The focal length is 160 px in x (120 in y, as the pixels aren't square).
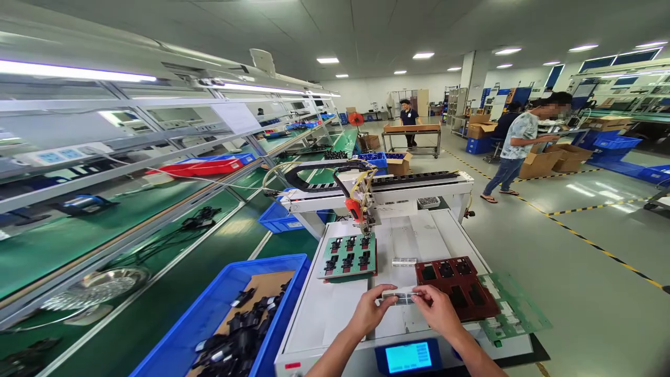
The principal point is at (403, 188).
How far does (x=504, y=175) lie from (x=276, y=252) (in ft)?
7.976

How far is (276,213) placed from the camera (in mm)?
1185

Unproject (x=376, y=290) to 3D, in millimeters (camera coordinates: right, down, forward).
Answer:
(-70, 356, 430)

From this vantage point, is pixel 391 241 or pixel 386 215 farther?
pixel 386 215

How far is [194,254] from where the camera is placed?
1.089 metres

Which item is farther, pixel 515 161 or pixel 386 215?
pixel 515 161

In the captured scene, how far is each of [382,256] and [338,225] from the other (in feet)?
1.303

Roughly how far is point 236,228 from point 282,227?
47.9 centimetres

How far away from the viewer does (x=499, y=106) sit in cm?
374.8

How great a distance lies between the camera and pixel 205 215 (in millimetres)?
1476

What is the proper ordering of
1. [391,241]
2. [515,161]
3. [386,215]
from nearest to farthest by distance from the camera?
[391,241]
[386,215]
[515,161]

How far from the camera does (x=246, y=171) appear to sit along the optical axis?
3.530 ft

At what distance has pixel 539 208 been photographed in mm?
2247

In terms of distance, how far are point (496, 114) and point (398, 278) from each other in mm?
4596

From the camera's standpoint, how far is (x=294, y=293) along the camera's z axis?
65.9 centimetres

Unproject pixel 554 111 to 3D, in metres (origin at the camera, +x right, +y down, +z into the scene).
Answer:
(1.455, -0.982, 1.564)

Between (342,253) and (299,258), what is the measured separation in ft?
0.892

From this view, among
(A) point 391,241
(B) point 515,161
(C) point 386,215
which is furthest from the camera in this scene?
(B) point 515,161

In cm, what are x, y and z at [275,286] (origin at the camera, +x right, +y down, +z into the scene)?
(-62.0, 63.0, 79.7)

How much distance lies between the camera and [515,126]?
1542 millimetres

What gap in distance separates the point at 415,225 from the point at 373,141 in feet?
14.069

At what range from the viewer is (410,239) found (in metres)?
0.794
